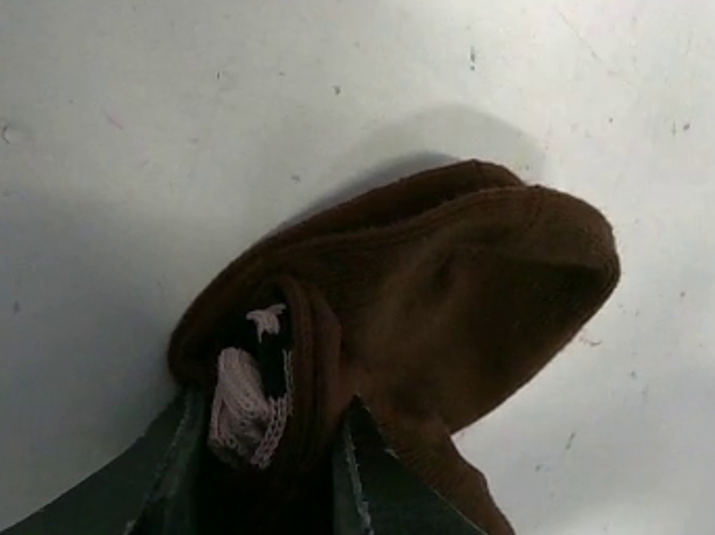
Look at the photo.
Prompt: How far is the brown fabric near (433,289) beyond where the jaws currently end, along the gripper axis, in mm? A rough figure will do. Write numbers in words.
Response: Twenty-seven millimetres

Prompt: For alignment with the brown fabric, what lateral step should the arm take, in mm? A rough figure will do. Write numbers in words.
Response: Right thirty-one millimetres

